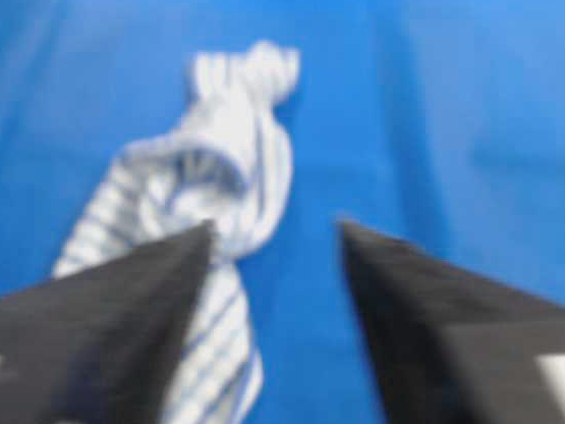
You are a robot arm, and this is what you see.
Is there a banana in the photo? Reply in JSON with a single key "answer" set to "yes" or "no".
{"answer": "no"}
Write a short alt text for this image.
A blurry view past two dark gripper fingers of a crumpled striped cloth lying on a blue surface.
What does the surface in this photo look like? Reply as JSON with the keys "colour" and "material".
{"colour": "blue", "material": "looks like cloth"}
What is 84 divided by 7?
84 divided by 7 is 12.
I'd like to know how much farther the surface at (496, 91) is than the towel at (209, 174) from where the camera is. [centimetres] No need to be exact. Answer in JSON.
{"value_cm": 11}
